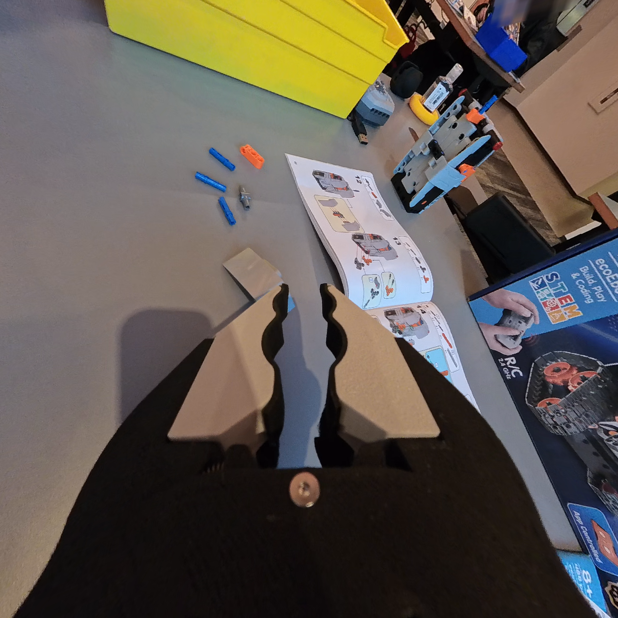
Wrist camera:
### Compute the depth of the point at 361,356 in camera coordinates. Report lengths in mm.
86 mm.

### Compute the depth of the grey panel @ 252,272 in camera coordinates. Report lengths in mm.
183 mm.

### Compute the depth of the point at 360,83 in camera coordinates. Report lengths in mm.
317 mm.

